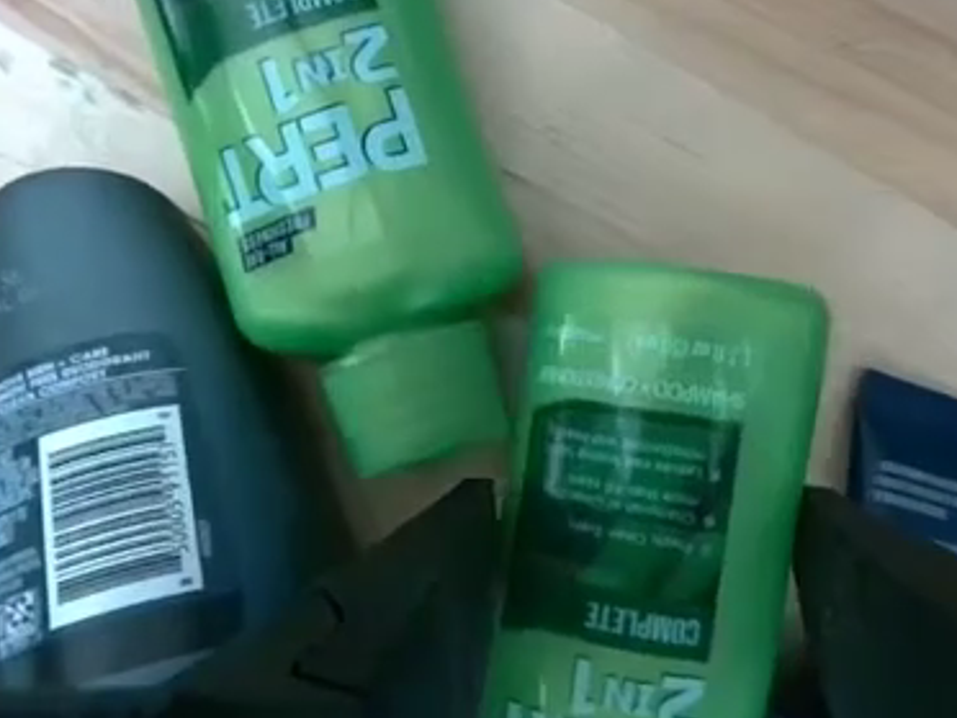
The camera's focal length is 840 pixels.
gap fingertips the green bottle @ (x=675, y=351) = 1.0in.
